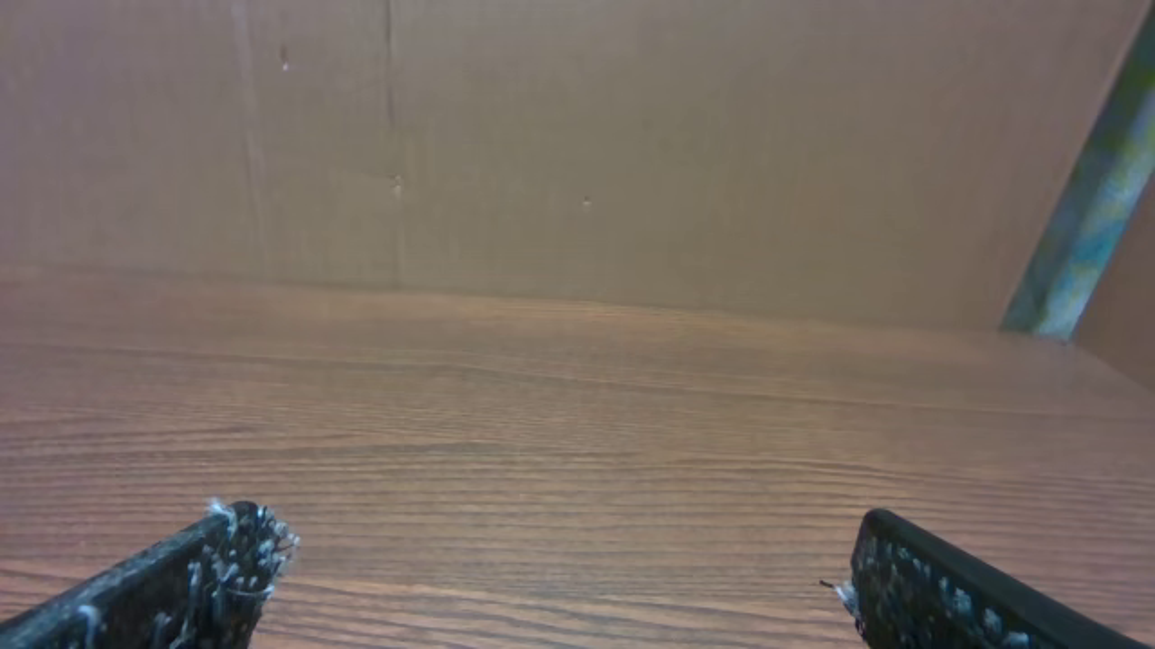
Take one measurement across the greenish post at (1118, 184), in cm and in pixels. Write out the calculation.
Real size ≈ 7.5 cm
Opposite edges: (1076, 164), (1143, 196)
Size in the image = √((1143 − 1076)² + (196 − 164)²) = 74 px
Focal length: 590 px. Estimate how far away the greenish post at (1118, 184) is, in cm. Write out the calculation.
Depth = focal length × real size ÷ size in the image = 590 × 7.5 ÷ 74 = 59.8 cm
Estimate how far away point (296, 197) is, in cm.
59.4
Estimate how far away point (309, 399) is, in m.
0.439
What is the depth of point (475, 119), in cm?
56.1
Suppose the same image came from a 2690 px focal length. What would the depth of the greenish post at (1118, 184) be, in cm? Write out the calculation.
Depth = focal length × real size ÷ size in the image = 2690 × 7.5 ÷ 74 = 272.6 cm
